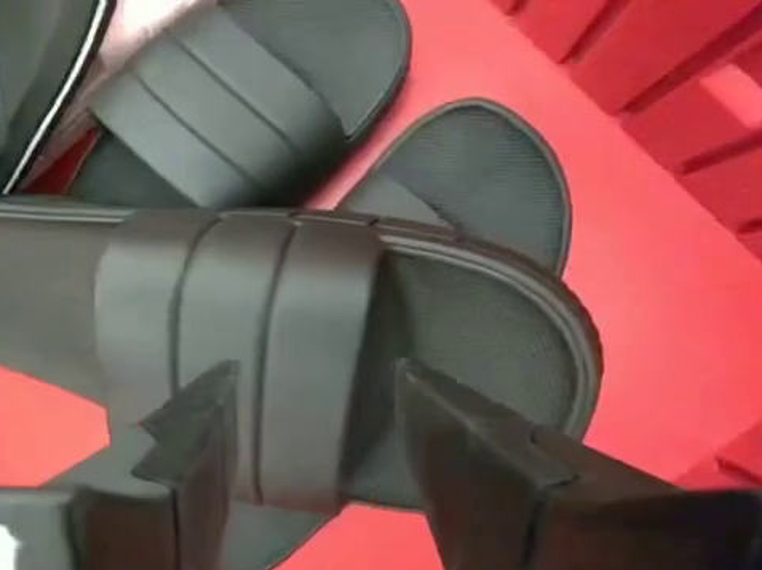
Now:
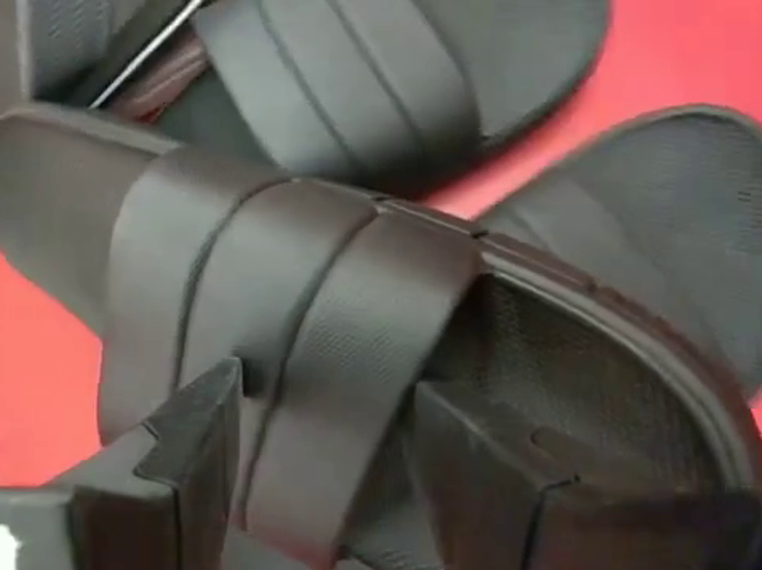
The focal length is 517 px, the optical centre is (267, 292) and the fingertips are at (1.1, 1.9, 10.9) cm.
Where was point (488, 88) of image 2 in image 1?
[337, 100]
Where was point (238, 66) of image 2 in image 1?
[136, 130]
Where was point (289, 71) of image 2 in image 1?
[184, 126]
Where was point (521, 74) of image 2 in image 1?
[357, 86]
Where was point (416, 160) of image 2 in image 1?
[299, 173]
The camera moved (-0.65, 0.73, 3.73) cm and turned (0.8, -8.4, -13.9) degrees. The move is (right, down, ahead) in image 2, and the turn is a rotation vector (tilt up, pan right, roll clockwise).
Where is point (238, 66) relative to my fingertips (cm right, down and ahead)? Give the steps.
Same point in image 1: (136, 130)
Lens distortion: small
Corrected for the turn = (136, 130) rotated by (-0.8, 8.4, 13.9) degrees = (254, 124)
Disparity in y = 124 − 66 = 58 px
Pixels from centre = 124 − 292 = -168 px
Depth = (focal length × move down − pixels from centre × move ahead) / disparity = (517 × 0.73 − (-168) × 3.73) / 58 = (377.41 − (-626.64)) / 58 = 1004.05 / 58 = 17.3 cm
Right of the camera = (x − centre x) × depth / focal length = (238 − 267) × 17.3 / 517 = -1.0 cm
Down from the camera = (y − centre y) × depth / focal length = (66 − 292) × 17.3 / 517 = -7.6 cm
Offset = (right, down, depth) − fingertips = (-1.0, -7.6, 17.3) − (1.1, 1.9, 10.9) = (-2.1, -9.5, 6.4) cm
Would the fingertips close on that exact spot? no
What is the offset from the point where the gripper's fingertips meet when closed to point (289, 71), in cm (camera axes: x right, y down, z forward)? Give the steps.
Same point in image 1: (184, 126)
Lens distortion: small
Corrected for the turn = (184, 126) rotated by (-0.8, 8.4, 13.9) degrees = (301, 129)
Disparity in y = 129 − 71 = 58 px
Pixels from centre = 129 − 292 = -163 px
Depth = (focal length × move down − pixels from centre × move ahead) / disparity = (517 × 0.73 − (-163) × 3.73) / 58 = (377.41 − (-607.99)) / 58 = 985.4 / 58 = 17.0 cm
Right of the camera = (x − centre x) × depth / focal length = (289 − 267) × 17.0 / 517 = 0.7 cm
Down from the camera = (y − centre y) × depth / focal length = (71 − 292) × 17.0 / 517 = -7.3 cm
Offset = (right, down, depth) − fingertips = (0.7, -7.3, 17.0) − (1.1, 1.9, 10.9) = (-0.4, -9.2, 6.1) cm
Would the fingertips close on that exact spot? no
